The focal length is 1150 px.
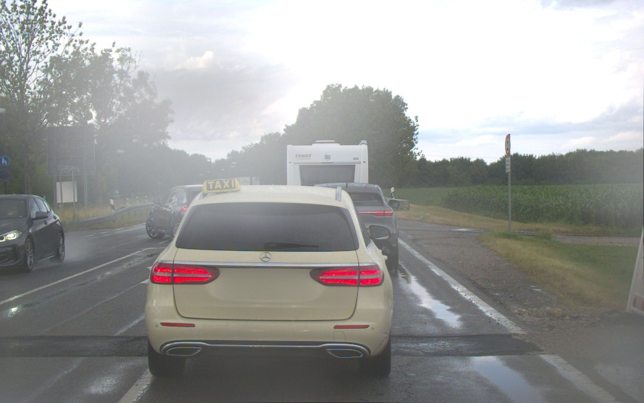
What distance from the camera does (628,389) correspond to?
8.76 m

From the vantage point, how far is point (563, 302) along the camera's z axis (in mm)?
15289

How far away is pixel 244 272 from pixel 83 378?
2098 mm

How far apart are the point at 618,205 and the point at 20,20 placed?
1328 inches

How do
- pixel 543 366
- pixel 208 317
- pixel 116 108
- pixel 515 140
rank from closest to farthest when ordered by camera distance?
pixel 208 317 → pixel 543 366 → pixel 515 140 → pixel 116 108

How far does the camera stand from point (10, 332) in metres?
11.9

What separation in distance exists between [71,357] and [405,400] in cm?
348

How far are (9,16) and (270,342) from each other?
5624 cm

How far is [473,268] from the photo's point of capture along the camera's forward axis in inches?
838

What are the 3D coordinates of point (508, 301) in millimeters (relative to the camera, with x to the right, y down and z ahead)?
(2538, 1387, 15449)

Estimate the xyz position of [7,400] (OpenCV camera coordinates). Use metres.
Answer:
(-2.19, 1.41, 8.04)

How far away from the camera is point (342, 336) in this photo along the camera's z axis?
7.68 meters

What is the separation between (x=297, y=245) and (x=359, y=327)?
0.69 metres

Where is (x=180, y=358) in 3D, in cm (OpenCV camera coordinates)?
(-93, 107, 765)

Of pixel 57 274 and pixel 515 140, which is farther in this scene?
pixel 515 140

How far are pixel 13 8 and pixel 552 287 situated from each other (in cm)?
4872

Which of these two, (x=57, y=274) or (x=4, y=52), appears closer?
(x=57, y=274)

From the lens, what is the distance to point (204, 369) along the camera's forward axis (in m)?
7.73

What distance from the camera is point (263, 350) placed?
25.1ft

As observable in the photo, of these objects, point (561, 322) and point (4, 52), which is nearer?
point (561, 322)

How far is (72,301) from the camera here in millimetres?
14804

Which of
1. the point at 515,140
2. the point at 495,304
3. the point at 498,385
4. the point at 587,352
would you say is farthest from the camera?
the point at 515,140

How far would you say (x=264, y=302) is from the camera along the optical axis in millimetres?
7714
